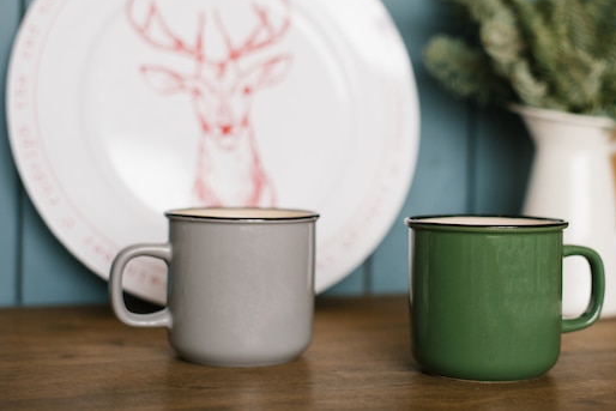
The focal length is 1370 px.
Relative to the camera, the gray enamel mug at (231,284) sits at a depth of 83 centimeters.
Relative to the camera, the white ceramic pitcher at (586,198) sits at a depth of 103 centimeters.
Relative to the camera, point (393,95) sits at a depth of 107 centimeters.
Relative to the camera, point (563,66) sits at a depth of 103 centimeters.
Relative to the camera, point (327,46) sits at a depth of 107 centimeters.
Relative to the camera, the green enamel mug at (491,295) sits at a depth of 80 centimeters.
